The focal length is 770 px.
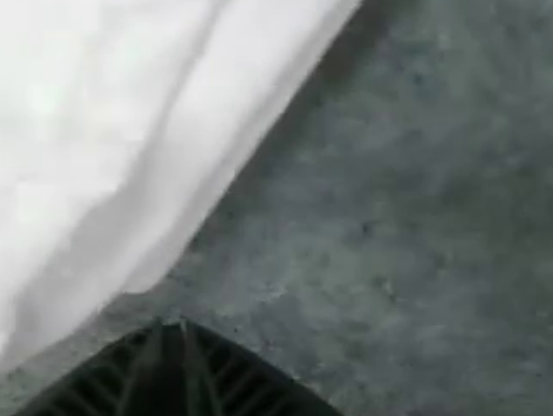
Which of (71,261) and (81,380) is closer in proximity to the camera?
(81,380)

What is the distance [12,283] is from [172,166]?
0.04m

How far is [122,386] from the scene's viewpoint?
0.370 ft

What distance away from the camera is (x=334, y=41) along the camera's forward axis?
0.14 meters

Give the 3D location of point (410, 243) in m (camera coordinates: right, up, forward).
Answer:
(0.027, -0.007, 0.158)

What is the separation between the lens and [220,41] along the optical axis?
0.463ft

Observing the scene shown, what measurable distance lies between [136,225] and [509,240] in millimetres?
75

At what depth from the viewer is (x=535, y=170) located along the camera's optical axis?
0.489 feet

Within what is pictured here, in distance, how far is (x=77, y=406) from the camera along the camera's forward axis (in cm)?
10.6

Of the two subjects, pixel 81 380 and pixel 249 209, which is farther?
pixel 249 209

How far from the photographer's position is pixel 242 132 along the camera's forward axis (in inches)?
5.80

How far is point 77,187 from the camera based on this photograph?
150 mm

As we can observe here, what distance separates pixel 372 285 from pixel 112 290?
55mm

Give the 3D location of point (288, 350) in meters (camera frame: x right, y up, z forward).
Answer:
(0.003, -0.032, 0.171)

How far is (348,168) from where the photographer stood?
152 millimetres

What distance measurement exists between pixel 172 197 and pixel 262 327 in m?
0.04

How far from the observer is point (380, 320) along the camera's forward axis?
166 mm

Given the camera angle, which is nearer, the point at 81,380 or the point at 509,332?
the point at 81,380

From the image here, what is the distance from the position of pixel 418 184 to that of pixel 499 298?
3.2cm

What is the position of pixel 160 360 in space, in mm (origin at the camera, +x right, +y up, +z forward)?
(-19, -24, 122)
